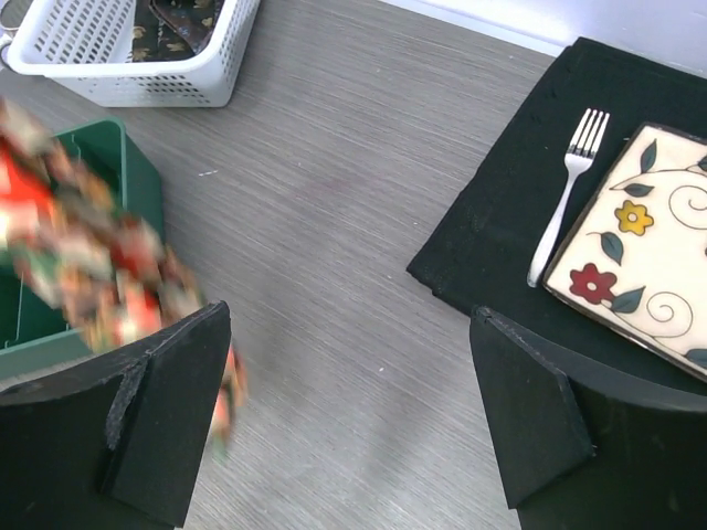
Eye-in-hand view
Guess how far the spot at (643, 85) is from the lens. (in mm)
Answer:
457 mm
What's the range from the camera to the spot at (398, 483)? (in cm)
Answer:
36.3 cm
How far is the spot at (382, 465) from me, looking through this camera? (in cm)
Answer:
36.9 cm
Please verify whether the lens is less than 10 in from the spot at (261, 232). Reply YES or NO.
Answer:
NO
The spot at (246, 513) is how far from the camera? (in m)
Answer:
0.372 m
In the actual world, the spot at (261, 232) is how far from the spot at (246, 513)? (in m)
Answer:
0.272 m
